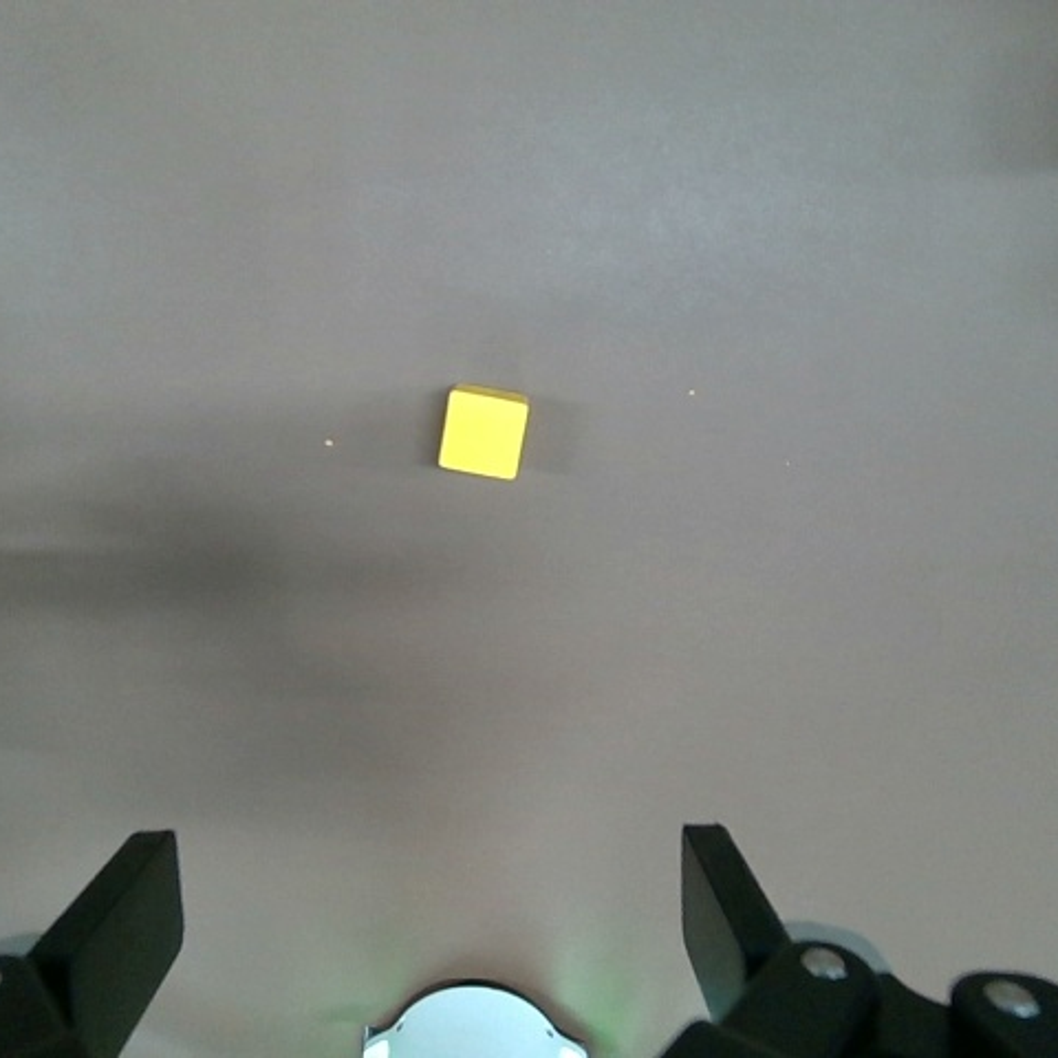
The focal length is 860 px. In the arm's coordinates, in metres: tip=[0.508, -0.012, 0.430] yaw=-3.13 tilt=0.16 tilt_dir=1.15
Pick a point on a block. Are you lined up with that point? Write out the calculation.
Block: at (483, 433)
Spot straight below the gripper: (504, 471)
Gap right in the picture ~ -0.013 m
Gap up in the picture ~ 0.024 m
Picture right, in the arm's axes = (cos(yaw), sin(yaw)) = (cos(-3.13), sin(-3.13)) = (-1.000, -0.012)
Picture up, in the arm's axes = (-sin(yaw), cos(yaw)) = (0.012, -1.000)
Move = gap right * picture right + gap up * picture up = -0.013 * (-1.000, -0.012) + 0.024 * (0.012, -1.000) = (0.013, -0.024) m
New position = tip + move = (0.508, -0.012) + (0.013, -0.024) = (0.521, -0.036) m
Length of the move = sqrt(0.013**2 + (-0.024)**2) = 0.027 m
Lined up (within 0.02 m)? 0.027 >= 0.02, so no
